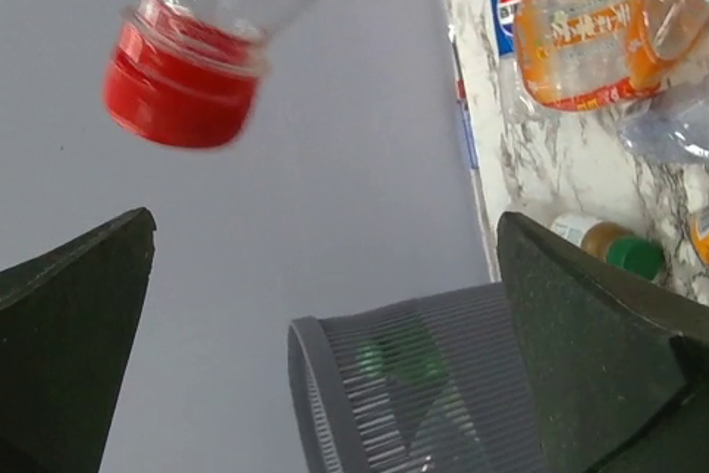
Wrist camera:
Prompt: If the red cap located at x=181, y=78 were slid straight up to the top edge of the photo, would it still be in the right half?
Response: no

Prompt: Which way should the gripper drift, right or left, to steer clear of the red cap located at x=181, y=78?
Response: right

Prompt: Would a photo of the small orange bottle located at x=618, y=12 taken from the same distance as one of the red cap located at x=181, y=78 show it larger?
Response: yes

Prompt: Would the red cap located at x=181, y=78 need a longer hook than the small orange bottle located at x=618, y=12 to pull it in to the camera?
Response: no

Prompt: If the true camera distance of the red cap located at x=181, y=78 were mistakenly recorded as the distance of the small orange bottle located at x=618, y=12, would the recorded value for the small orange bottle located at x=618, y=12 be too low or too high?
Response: too low

